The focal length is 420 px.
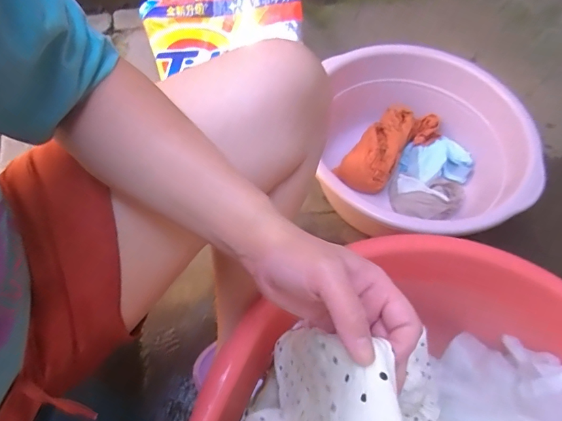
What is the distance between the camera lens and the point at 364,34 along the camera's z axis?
114.4 centimetres

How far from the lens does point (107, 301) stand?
406 millimetres

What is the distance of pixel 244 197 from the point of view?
32.3 centimetres

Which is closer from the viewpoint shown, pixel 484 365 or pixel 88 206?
pixel 88 206

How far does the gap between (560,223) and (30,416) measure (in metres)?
0.897

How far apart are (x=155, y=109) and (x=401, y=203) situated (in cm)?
58.2

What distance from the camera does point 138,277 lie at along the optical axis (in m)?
0.441

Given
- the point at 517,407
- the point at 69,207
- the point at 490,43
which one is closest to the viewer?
the point at 69,207

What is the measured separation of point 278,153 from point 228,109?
68 mm

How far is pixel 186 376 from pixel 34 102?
50.5 centimetres

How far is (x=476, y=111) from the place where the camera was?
835 mm

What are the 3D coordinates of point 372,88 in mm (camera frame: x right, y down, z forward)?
(189, -251, 861)

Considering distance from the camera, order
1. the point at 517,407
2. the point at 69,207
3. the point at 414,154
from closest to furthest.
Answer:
the point at 69,207 < the point at 517,407 < the point at 414,154

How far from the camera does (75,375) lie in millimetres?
402

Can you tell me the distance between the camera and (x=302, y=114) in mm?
422

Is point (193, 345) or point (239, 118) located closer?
point (239, 118)

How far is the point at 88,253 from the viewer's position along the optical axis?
39.0 centimetres

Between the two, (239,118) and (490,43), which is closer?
(239,118)

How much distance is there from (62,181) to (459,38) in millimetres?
1041

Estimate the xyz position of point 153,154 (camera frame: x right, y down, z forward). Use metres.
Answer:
(-0.102, -0.045, 0.340)

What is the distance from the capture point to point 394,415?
231mm

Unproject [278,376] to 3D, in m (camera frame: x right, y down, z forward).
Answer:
(-0.002, 0.189, 0.479)

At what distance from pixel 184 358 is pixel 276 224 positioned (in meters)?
0.465
